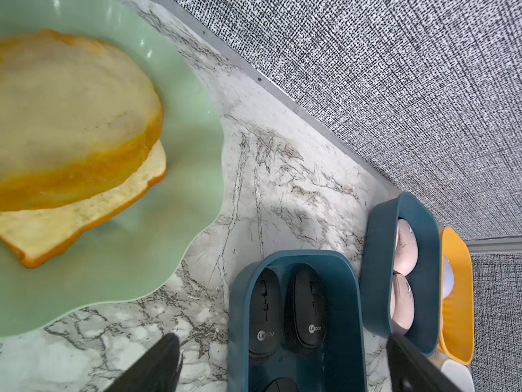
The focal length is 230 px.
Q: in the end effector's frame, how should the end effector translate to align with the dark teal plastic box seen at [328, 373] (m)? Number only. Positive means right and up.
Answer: (0.064, -0.219)
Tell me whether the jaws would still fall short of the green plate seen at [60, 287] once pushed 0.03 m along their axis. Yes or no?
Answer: Yes.
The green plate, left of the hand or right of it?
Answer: left
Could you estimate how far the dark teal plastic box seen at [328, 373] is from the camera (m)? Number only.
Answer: 0.298
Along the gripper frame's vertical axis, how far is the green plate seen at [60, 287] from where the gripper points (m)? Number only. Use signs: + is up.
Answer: -0.021
